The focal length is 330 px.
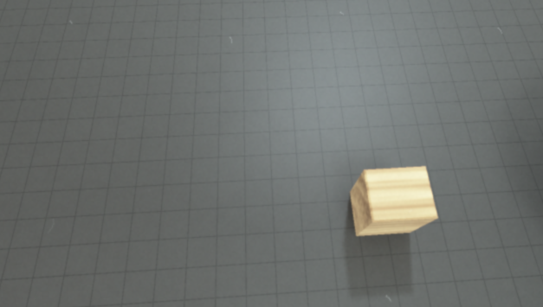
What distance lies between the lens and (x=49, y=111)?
0.819 ft

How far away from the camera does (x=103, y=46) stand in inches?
10.74

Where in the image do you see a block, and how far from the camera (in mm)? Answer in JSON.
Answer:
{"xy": [391, 201], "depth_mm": 170}

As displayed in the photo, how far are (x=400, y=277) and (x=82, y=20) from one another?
12.23 inches

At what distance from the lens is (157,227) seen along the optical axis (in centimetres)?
21.2

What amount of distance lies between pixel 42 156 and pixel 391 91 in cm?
25.2

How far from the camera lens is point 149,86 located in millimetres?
256

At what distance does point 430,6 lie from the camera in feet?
0.92

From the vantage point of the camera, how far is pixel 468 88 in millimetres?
246

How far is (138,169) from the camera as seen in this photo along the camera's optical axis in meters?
0.23

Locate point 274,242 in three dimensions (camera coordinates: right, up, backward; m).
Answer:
(0.003, -0.056, -0.205)

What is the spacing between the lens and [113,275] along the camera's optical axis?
20.1cm

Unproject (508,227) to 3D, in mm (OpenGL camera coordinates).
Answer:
(153, -48, -202)
